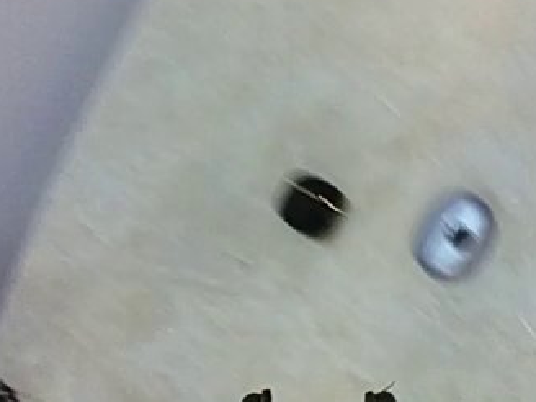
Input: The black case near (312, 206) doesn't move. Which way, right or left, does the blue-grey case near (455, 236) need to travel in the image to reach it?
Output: left
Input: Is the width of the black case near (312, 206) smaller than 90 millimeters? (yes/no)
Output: yes
